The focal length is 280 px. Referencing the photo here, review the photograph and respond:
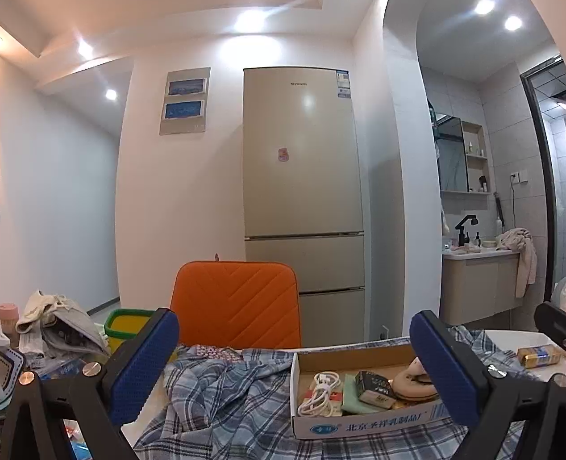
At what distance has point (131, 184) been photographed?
62.91 inches

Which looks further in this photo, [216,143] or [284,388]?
[216,143]

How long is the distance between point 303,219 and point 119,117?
9.365 ft

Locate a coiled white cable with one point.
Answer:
(321, 393)

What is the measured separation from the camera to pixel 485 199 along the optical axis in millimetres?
1755

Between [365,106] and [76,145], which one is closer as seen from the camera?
[365,106]

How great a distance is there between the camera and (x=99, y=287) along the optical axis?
2916 mm

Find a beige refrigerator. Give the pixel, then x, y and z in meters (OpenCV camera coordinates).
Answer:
(303, 183), at (0.086, -0.197, 1.160)

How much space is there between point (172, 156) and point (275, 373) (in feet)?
5.093

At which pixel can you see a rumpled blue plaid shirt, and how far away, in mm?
(227, 424), 289 mm

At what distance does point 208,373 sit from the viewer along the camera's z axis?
371 mm

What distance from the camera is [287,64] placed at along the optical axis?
66.11 inches

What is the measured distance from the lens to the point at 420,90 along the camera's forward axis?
1.286m

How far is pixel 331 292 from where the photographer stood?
115.9cm

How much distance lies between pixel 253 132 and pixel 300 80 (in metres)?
0.354

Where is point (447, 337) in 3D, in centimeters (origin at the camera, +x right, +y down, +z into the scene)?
(5.9, 3.9, 8.0)

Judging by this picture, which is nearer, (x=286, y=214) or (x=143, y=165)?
(x=286, y=214)

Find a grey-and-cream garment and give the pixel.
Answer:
(60,322)

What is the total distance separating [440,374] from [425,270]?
1.386m

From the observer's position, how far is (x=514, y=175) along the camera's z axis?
154.2 centimetres

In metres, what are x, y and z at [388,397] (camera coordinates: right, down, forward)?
(0.134, 0.216, 0.287)
